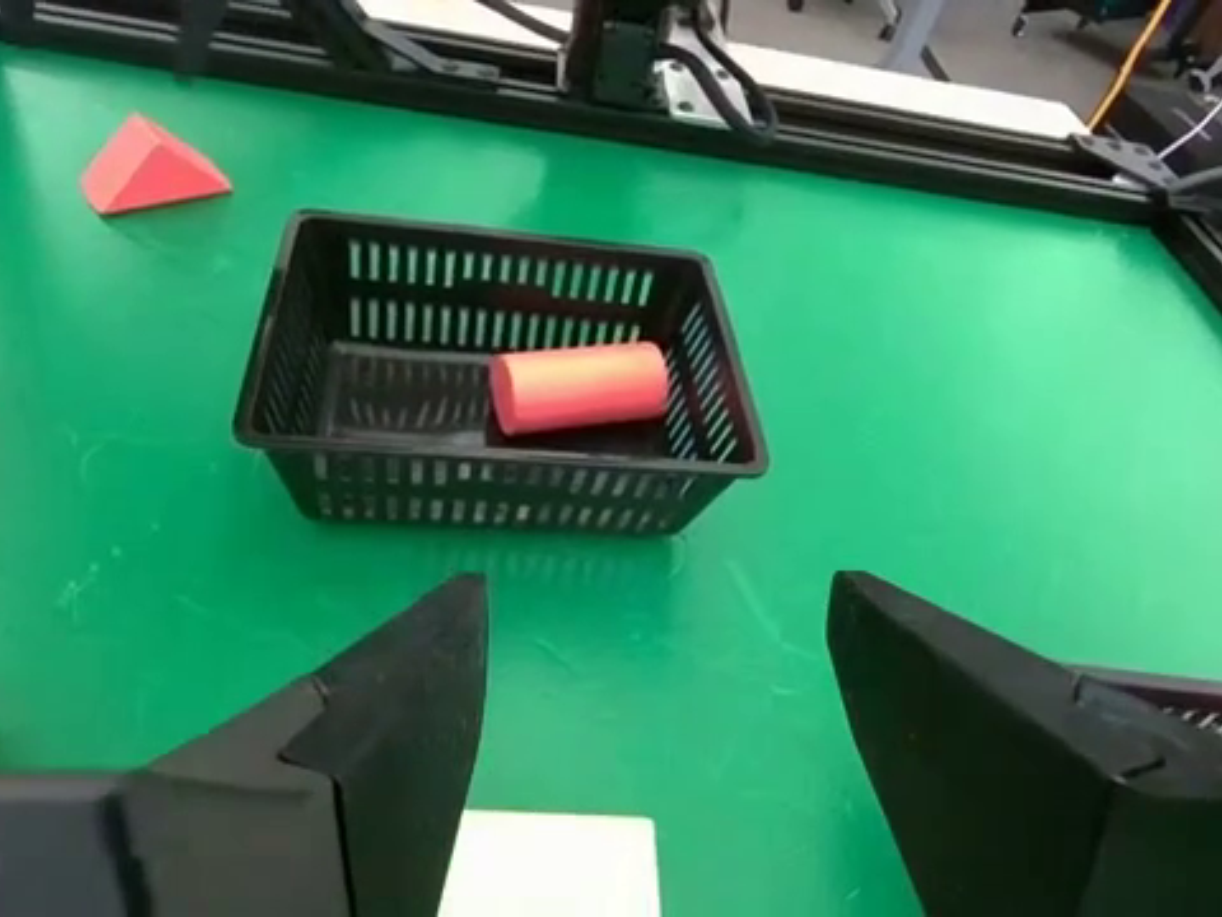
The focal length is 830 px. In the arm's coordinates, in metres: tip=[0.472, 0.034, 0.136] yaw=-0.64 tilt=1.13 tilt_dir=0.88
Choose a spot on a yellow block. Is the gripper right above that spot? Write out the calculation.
Yellow block: pixel (546, 862)
Spot straight below the gripper: (572, 862)
Offset right in the picture ≈ -0.006 m
Offset up in the picture ≈ -0.001 m
Picture right, in the arm's axes = (cos(yaw), sin(yaw)) = (cos(-0.64), sin(-0.64)) = (0.802, -0.597)
Picture up, in the arm's axes = (-sin(yaw), cos(yaw)) = (0.597, 0.802)
Move = offset right × picture right + offset up × picture up = -0.006 × (0.802, -0.597) + (-0.001) × (0.597, 0.802) = (-0.005, 0.003) m
Goal = tip + move = (0.472, 0.034) + (-0.005, 0.003) = (0.467, 0.037) m
Distance to move = √((-0.005)² + 0.003²) = 0.006 m
Lined up (within 0.02 m)? 0.006 < 0.02, so yes
